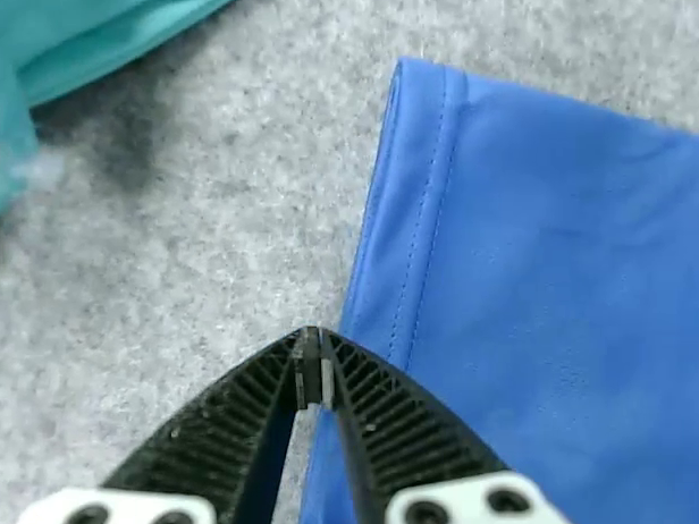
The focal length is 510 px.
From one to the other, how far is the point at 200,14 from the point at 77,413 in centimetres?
11.5

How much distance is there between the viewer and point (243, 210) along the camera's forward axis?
0.478 ft

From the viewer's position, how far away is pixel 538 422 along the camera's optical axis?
5.84 inches

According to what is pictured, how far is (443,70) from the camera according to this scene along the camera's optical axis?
141 millimetres

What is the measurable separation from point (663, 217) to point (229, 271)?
126 millimetres

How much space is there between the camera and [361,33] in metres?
0.148

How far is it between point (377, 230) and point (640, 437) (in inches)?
3.81

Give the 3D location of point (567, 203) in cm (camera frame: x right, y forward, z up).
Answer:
(6.2, 14.9, 1.7)

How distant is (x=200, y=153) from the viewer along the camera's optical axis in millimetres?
145

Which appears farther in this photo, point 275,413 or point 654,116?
point 654,116

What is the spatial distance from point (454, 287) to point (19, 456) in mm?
130

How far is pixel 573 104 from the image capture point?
0.147 metres

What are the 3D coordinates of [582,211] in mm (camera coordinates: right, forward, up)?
(67, 150, 14)

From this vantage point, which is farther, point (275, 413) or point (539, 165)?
point (539, 165)

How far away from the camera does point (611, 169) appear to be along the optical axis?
5.89 inches

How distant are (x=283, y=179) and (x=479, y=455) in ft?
0.301

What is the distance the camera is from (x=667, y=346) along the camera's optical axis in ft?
0.501

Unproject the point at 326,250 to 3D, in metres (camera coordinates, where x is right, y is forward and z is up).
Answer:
(-0.007, 0.148, 0.003)

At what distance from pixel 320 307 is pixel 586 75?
0.339 ft

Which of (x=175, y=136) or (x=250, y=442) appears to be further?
(x=175, y=136)

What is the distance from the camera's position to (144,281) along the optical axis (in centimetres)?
14.4
